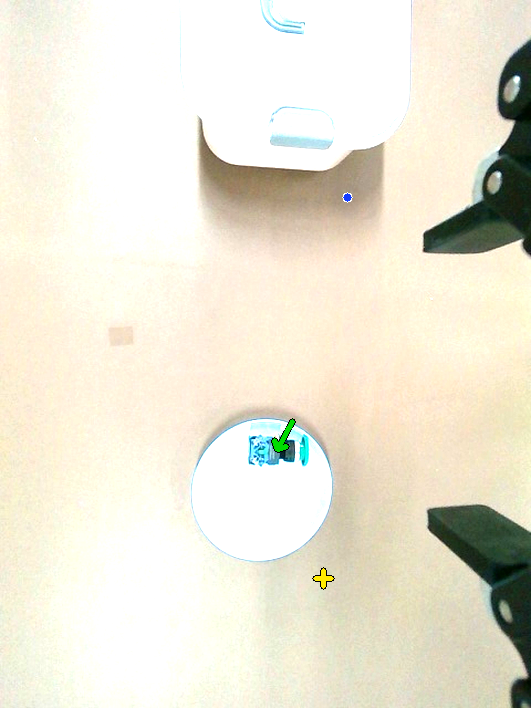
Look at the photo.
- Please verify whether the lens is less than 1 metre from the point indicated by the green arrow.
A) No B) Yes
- B)
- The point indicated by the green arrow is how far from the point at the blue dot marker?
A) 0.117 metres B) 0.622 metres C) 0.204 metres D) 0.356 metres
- D)
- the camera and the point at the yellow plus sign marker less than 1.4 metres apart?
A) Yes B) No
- A)
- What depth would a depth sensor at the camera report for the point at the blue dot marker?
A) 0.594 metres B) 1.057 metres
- A)
